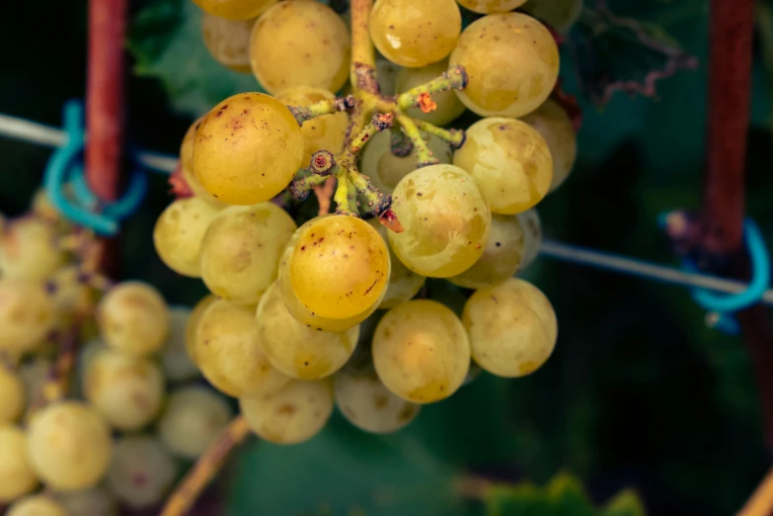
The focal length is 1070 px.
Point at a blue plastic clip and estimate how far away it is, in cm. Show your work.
Position in the image: (81, 191)
Edges: (64, 106), (115, 233)
Span in the image = sqrt((115 - 64)^2 + (233 - 106)^2) = 137 px
Real span: about 2.8 cm
Distance = focal length * real span / span in the image = 1070 * 2.8 / 137 = 21.9 cm
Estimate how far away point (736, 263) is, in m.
0.222
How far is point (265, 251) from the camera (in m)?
0.160
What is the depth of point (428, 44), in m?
0.156
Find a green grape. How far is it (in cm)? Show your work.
Position in the image: (247, 148)
Edges: (213, 194), (282, 105)
Span in the image = sqrt((282 - 213)^2 + (194 - 105)^2) = 113 px
Real span: about 1.5 cm
Distance = focal length * real span / span in the image = 1070 * 1.5 / 113 = 14.2 cm
